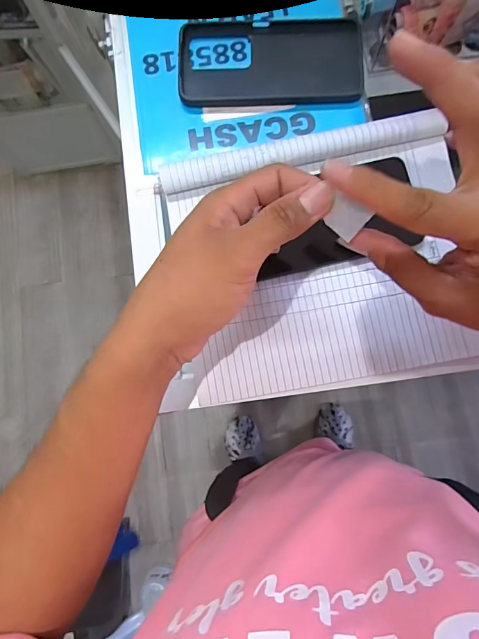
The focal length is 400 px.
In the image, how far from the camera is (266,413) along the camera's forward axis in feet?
4.352

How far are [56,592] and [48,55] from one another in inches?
48.64

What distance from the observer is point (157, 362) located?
23.2cm

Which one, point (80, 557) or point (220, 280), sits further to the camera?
point (80, 557)

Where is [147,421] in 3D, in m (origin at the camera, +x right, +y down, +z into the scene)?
(-0.061, 0.067, 0.263)

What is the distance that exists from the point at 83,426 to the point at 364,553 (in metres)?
0.180

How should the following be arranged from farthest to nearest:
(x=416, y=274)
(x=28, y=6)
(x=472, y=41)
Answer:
(x=28, y=6) → (x=472, y=41) → (x=416, y=274)

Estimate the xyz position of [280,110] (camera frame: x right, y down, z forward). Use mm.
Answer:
(39, -197, 376)

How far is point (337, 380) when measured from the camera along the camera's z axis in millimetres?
326

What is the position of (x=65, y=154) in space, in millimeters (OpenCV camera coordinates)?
(-673, -638, 1547)

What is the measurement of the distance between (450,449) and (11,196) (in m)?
1.810

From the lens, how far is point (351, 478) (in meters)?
0.334

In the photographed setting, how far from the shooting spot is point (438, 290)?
22.5 centimetres

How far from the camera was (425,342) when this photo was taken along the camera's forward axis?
1.073ft

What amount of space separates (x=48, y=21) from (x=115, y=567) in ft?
4.852

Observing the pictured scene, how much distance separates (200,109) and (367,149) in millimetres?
159

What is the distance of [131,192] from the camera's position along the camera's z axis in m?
0.364

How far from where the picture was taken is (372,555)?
22.9cm

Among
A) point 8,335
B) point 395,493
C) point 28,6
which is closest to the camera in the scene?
point 395,493

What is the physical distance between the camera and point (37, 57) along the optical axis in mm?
1062

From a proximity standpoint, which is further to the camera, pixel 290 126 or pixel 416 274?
pixel 290 126

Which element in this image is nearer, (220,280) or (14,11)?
(220,280)

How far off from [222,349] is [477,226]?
0.658 ft
